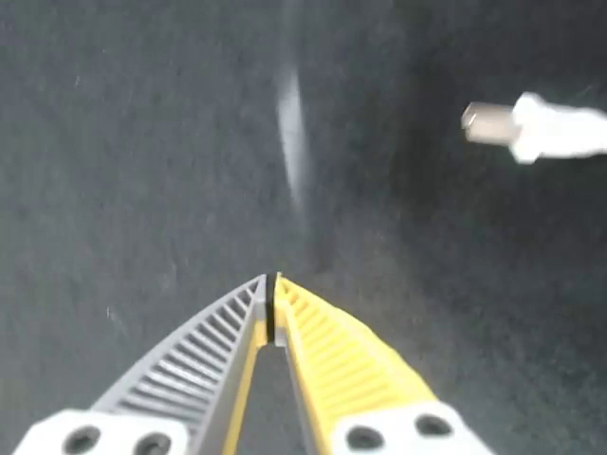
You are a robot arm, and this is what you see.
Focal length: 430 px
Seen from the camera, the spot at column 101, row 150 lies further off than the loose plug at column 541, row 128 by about 7.7 centimeters.
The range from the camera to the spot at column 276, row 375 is 17.9 centimeters.
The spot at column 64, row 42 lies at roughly 21.0 centimeters from the camera.
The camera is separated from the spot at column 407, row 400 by 7.8 centimeters.
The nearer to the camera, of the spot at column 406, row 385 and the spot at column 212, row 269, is the spot at column 406, row 385.
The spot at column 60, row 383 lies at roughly 23.0 centimeters from the camera.
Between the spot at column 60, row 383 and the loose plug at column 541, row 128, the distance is 25.0 centimeters.
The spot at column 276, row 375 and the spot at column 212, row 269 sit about 5.2 centimeters from each other.
